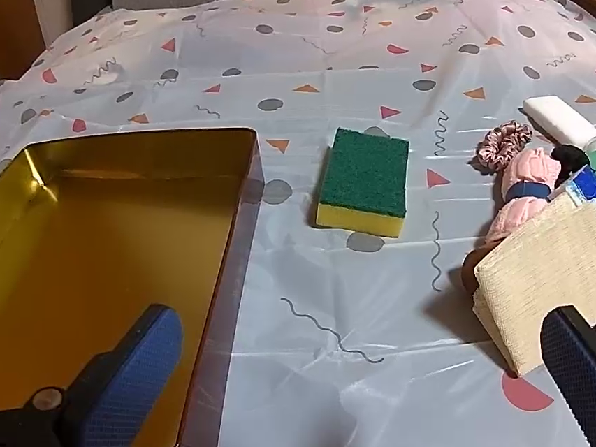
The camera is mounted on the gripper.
<question>Would you say the sponge at 362,181 is narrower than 5 cm?</question>
<answer>No.</answer>
<question>Camera-relative depth: does the sponge at 362,181 move closer or farther to get to the worktop at 365,393?</question>
<answer>Closer.</answer>
<question>Would carrying the cloth at 553,267 to the scrunchie at 504,142 move it farther from the camera or closer to the camera?</question>
<answer>Farther.</answer>
<question>If the worktop at 365,393 were picked up and set down at the cloth at 553,267, which way would it have moved across the image: left or right?</question>
<answer>Right.</answer>
<question>Does the scrunchie at 504,142 appear to the left or to the right of the sponge at 362,181 in the frame?</question>
<answer>Right.</answer>
<question>Up or down in the image: which way must the worktop at 365,393 move to reach the sponge at 362,181?</question>
<answer>Up.</answer>
<question>To reach the cloth at 553,267, which vertical direction in the picture must the scrunchie at 504,142 travel?</question>
<answer>Down.</answer>
